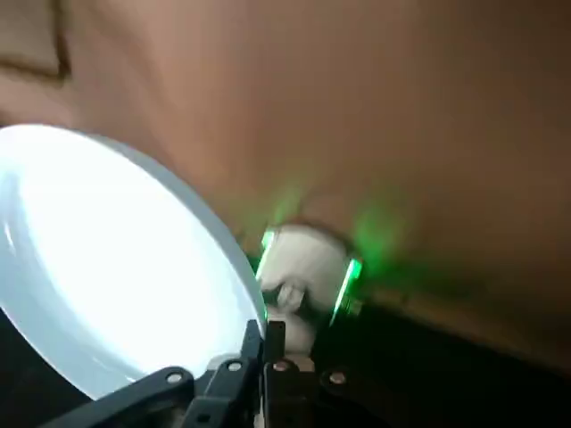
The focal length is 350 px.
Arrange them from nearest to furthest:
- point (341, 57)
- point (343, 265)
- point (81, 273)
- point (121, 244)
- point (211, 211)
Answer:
1. point (211, 211)
2. point (121, 244)
3. point (81, 273)
4. point (341, 57)
5. point (343, 265)

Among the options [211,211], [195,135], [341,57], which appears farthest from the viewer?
[195,135]

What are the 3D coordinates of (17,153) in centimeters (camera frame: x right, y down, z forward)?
(-11.7, -2.7, 14.9)

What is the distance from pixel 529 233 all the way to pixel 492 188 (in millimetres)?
88

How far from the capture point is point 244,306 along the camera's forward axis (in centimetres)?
14.8

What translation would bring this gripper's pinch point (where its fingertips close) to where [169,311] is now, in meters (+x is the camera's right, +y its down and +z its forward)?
(-0.053, -0.004, 0.026)

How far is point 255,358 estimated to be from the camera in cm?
11.7

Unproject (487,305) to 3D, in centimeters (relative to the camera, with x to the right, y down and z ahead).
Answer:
(33.9, 15.2, 57.8)

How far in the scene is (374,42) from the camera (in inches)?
10.96

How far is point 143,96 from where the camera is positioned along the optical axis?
1.471ft

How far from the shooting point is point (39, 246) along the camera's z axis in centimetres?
18.9

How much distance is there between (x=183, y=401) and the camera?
9.8cm

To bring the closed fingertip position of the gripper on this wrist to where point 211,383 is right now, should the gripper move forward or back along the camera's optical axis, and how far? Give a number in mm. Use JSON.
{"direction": "back", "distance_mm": 55}

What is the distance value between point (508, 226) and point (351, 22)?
29.5 cm

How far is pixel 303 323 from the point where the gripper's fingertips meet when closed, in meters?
0.374

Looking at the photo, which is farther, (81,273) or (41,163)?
(81,273)

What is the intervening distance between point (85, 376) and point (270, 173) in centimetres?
34.2

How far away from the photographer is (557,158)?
30.5cm

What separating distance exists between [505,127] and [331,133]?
0.539 ft

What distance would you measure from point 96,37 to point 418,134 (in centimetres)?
36.9

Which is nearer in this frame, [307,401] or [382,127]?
[307,401]

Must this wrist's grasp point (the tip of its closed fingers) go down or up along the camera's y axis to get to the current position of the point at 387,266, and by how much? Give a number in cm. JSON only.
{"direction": "down", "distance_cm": 3.2}

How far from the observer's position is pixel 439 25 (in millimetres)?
250

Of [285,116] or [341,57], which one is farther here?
[285,116]

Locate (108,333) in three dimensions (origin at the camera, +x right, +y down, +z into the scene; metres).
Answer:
(-0.107, 0.071, 0.205)

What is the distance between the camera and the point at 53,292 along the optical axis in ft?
0.657

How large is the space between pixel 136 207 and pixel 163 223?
0.014 meters
